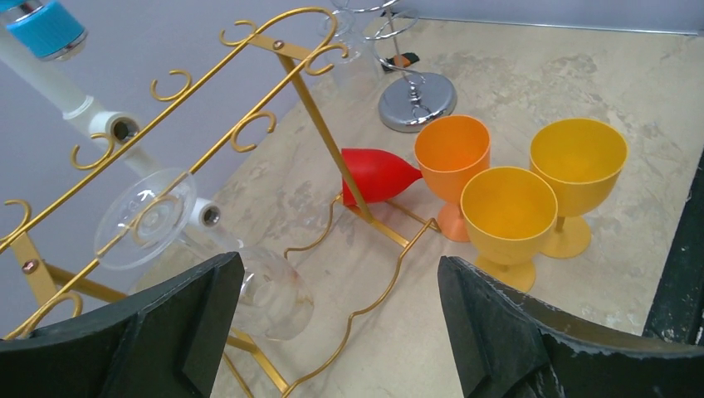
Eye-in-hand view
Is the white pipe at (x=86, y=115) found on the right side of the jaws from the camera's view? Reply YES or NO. NO.
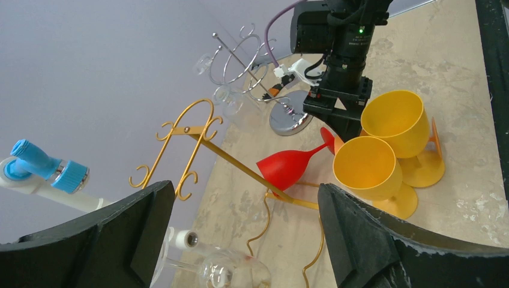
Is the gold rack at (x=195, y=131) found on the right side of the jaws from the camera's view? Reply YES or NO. NO.
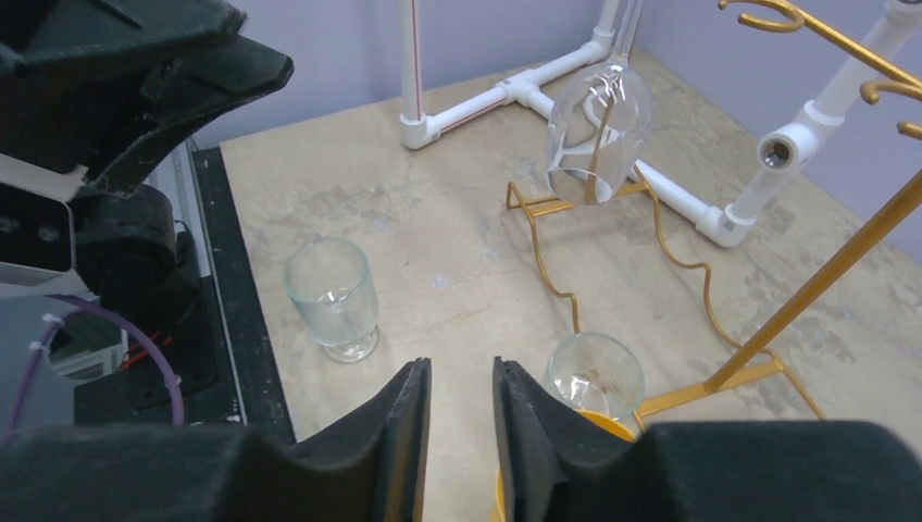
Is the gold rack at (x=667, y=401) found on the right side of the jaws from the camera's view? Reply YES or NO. YES.
